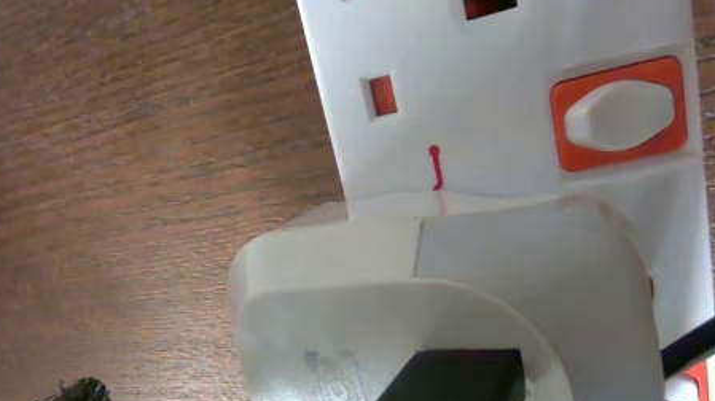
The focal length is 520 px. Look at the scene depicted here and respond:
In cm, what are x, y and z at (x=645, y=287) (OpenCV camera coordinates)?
(3.7, 1.1, 6.6)

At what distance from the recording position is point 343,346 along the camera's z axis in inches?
3.00

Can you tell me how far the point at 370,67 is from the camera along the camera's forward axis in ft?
0.327

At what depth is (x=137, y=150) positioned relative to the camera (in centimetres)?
15.9

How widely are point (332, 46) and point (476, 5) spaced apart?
0.028 meters

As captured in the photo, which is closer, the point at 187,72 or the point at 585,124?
the point at 585,124

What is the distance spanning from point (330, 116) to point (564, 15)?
4.6 centimetres

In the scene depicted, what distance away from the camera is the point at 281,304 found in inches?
3.13

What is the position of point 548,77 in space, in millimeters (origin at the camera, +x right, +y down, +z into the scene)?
(33, -21, 88)

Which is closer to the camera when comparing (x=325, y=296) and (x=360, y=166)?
(x=325, y=296)

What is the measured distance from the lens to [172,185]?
0.157 metres

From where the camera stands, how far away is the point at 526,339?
65mm

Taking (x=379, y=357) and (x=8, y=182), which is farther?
(x=8, y=182)

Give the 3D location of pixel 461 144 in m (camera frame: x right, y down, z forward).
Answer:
(0.019, -0.010, 0.095)

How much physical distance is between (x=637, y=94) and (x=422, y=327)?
5.4 centimetres

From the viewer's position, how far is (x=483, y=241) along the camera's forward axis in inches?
2.80

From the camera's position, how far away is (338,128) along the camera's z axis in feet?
0.345

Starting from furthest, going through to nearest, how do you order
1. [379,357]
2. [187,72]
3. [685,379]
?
[187,72], [685,379], [379,357]

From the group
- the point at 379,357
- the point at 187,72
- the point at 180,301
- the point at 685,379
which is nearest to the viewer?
the point at 379,357

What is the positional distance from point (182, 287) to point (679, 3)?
0.149 m

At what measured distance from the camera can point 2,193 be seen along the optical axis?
18.6cm

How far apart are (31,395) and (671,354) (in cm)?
23.5

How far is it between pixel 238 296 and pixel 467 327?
0.039m
